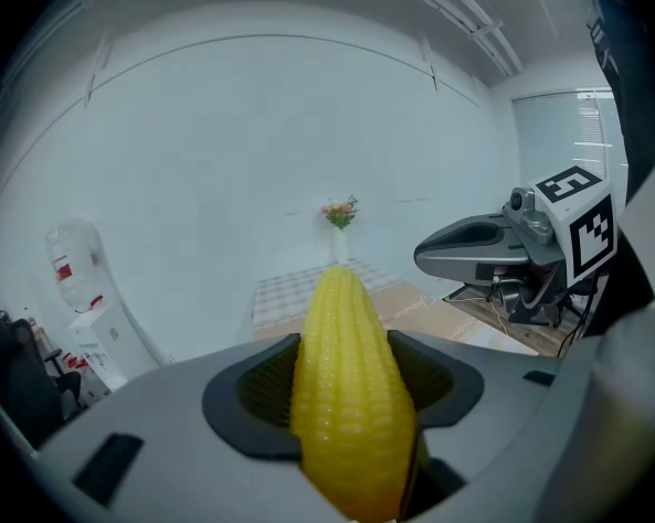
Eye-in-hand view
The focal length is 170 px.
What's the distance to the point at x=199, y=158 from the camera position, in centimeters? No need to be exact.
around 61 cm
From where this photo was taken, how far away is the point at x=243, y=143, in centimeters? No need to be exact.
around 66 cm
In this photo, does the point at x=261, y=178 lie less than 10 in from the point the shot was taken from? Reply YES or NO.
NO
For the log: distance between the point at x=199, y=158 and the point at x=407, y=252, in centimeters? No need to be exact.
around 134 cm
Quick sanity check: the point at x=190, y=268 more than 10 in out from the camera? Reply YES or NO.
YES
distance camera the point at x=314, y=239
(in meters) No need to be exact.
around 0.88 m
